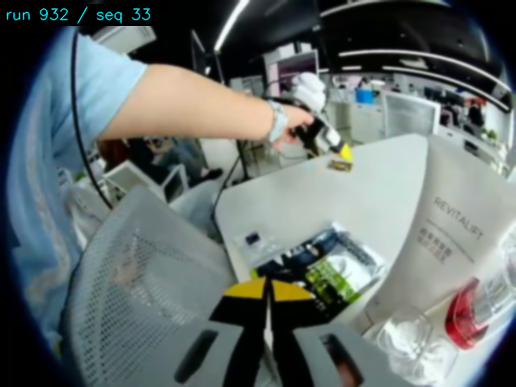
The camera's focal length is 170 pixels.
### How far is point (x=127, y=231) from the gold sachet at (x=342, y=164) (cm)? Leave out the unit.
48.0

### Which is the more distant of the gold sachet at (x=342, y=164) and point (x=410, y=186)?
gold sachet at (x=342, y=164)

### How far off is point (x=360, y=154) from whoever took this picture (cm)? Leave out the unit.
48.6

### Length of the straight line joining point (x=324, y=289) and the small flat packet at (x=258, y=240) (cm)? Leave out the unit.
12.9

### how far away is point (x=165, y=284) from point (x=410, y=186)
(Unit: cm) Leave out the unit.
50.0

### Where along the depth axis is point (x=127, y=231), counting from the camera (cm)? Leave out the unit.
12.7

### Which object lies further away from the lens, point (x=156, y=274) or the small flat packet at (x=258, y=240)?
small flat packet at (x=258, y=240)

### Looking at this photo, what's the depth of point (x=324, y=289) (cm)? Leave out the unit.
17.7

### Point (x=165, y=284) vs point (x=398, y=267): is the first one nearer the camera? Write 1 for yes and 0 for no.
0

